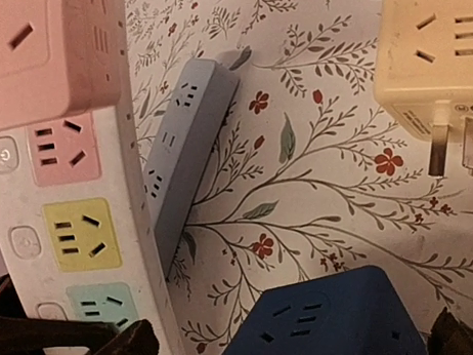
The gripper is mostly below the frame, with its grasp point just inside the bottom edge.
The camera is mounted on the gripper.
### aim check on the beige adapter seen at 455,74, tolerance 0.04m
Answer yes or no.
no

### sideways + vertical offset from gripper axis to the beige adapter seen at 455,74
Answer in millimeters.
It's 50mm to the right and 70mm up.

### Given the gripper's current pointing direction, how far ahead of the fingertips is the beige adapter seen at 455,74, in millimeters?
38mm.

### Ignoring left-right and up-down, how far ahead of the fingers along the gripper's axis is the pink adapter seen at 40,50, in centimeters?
1.0cm forward.

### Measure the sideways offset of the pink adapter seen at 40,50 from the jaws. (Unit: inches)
From here, 2.4in to the left.

